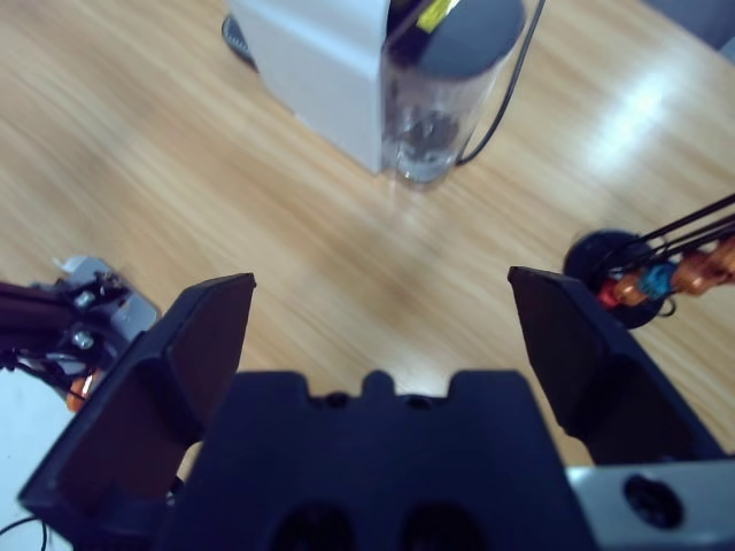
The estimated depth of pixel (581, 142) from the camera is 40.4 centimeters.
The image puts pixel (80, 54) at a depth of 43.1 centimeters.
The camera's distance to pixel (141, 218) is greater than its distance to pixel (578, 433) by 30.7 centimeters.
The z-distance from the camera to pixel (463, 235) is 38.7 centimeters.
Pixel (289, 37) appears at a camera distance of 28.4 centimeters.
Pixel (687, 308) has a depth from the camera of 37.1 centimeters.
